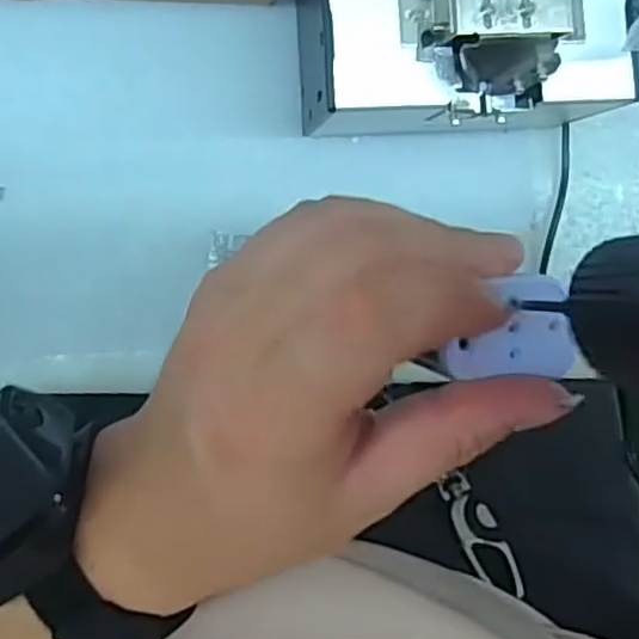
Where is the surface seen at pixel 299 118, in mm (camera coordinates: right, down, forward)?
(-10, -96, 350)

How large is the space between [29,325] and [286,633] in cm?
16.9

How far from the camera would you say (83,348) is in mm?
349

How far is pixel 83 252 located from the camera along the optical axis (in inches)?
13.58

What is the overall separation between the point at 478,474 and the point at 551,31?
0.27 m

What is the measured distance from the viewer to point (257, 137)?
350mm

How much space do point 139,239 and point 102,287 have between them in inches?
1.08

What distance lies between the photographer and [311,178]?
0.36 meters

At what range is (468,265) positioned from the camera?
0.676 ft

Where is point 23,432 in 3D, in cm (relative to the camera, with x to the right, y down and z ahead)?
(-8.5, 3.1, 22.1)

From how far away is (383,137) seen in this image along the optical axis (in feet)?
1.18

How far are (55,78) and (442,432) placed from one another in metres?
0.24

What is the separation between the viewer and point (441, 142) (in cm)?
36.2

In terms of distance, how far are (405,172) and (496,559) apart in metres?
0.22

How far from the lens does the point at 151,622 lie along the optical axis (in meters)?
0.26

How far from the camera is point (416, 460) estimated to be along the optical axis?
0.22 m

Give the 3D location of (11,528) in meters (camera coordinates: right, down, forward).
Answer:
(-0.088, 0.057, 0.226)
